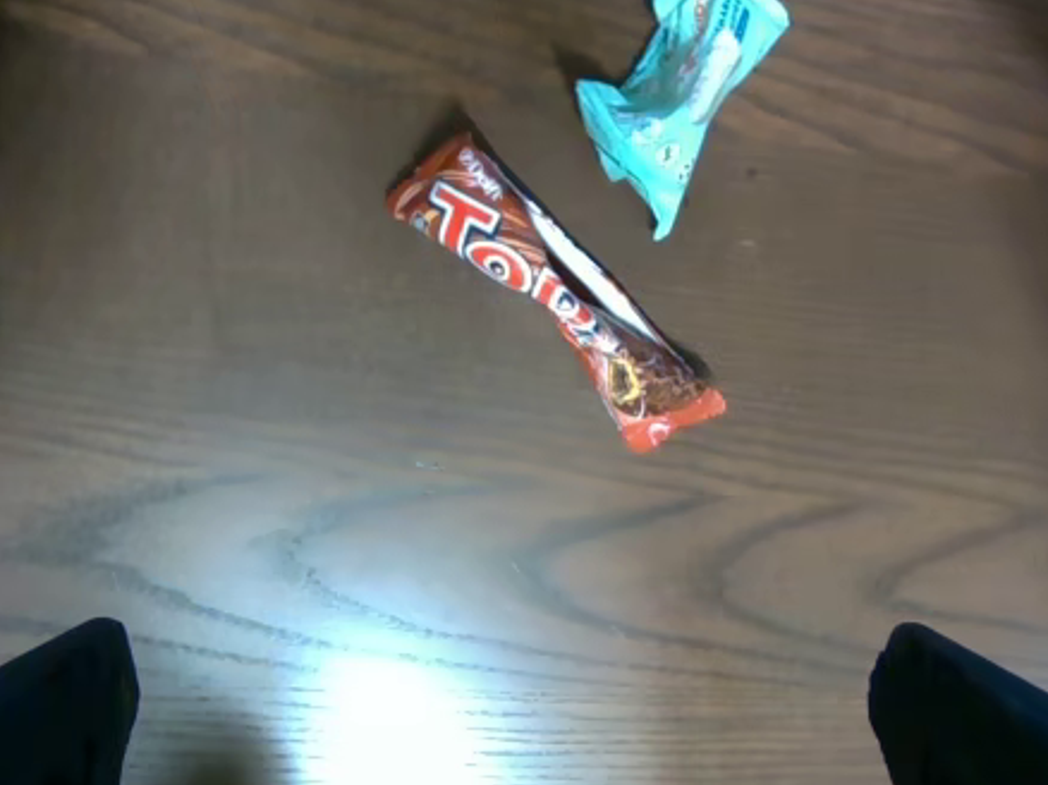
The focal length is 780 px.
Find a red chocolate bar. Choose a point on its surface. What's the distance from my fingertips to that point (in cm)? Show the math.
Where the fingertips would meet: pixel (491, 666), depth ≈ 9.5 cm
Red chocolate bar: pixel (458, 199), depth ≈ 32.5 cm
Forward = object depth - fingertip depth = 32.5 - 9.5 = 23.0 cm
Right of the fingertips ≈ -1.6 cm
Down from the fingertips ≈ -11.3 cm
Straight-line distance = sqrt(forward^2 + right^2 + down^2) = sqrt(23.0^2 + (-1.6)^2 + (-11.3)^2) = 25.7 cm
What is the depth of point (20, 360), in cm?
33.4
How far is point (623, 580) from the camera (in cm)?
38.2
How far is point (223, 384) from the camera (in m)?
0.349
